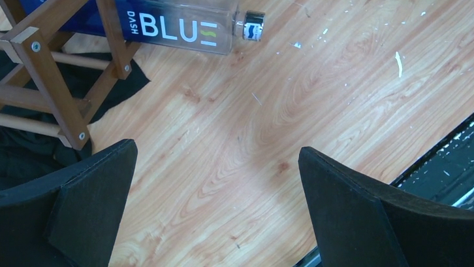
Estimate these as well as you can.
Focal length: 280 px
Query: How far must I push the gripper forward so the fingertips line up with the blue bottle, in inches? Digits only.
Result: 8.1
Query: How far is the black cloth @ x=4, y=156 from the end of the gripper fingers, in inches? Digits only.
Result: 16.9
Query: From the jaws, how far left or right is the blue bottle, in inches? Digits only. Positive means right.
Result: -2.0
